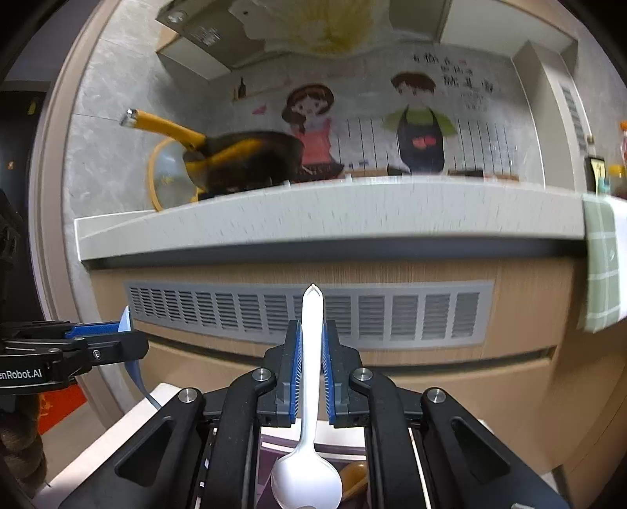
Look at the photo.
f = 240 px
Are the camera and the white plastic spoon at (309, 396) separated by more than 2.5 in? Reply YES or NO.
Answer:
YES
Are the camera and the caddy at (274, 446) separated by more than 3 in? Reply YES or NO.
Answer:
YES
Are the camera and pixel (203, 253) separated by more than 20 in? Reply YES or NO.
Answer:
NO
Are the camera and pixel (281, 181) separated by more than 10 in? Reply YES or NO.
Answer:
YES
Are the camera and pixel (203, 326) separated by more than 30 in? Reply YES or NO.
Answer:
NO
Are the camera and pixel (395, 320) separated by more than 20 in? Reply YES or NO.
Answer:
NO
